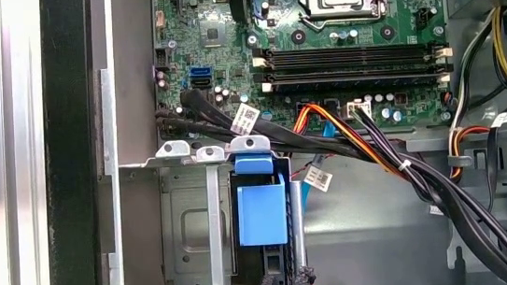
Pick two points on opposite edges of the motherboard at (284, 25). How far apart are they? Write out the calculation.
Actual span ≈ 24.5 cm
Edges: (153, 25), (444, 25)
Span in pixels = 444 − 153 = 291 px
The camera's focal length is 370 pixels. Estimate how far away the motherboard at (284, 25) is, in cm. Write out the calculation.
Depth = focal length × actual span ÷ span in pixels = 370 × 24.5 ÷ 291 = 31.2 cm
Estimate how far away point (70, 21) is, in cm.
14.7
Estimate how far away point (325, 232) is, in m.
0.320
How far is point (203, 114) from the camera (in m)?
0.255
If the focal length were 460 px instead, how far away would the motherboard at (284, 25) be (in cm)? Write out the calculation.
Depth = focal length × actual span ÷ span in pixels = 460 × 24.5 ÷ 291 = 38.7 cm
